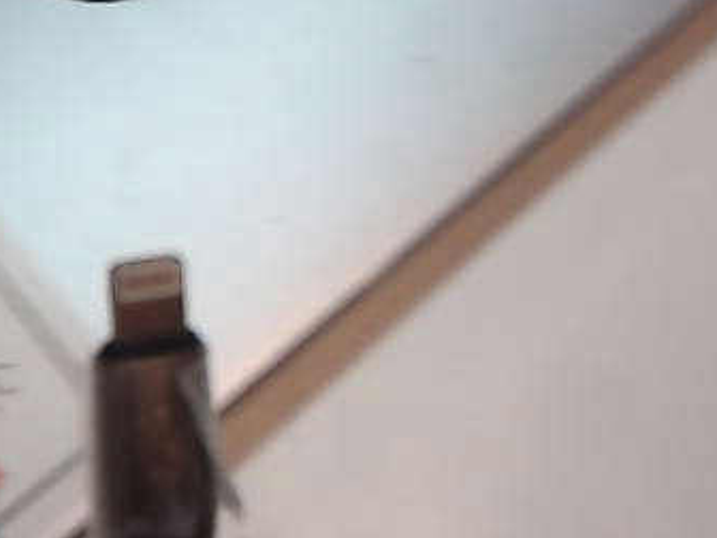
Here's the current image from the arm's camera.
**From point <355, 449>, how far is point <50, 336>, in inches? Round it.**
about 3 inches

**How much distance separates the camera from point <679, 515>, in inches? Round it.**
about 9 inches

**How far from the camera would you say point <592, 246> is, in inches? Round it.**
about 10 inches

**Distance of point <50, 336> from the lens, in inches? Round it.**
about 8 inches

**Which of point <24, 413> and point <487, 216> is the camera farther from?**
point <487, 216>

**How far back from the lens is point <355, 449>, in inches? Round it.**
about 9 inches

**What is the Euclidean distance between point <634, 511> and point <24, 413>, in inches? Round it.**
about 5 inches

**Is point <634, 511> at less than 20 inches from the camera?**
yep

